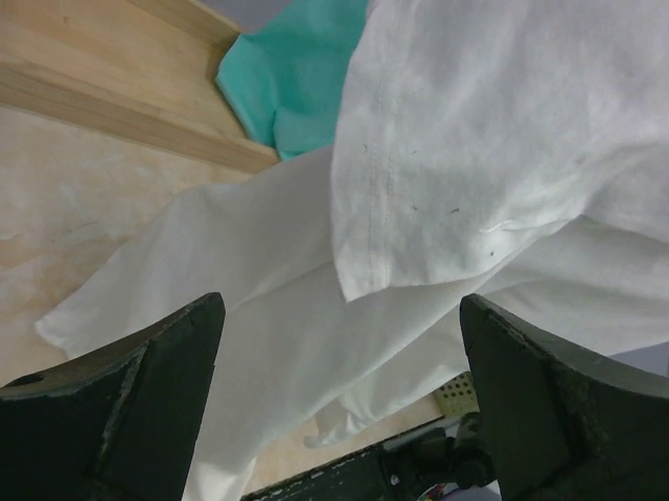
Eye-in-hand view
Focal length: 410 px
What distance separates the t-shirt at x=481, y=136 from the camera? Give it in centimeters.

15.7 cm, roughly.

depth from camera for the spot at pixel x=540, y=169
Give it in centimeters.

Estimated at 15.6 cm.

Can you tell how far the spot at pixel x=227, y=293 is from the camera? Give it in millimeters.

It's 304 mm away.

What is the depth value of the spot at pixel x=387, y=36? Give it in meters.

It's roughly 0.156 m from the lens.

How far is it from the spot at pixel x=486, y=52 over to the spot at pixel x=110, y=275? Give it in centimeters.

My estimate is 38.1 cm.

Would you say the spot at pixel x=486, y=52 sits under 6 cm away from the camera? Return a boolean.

false

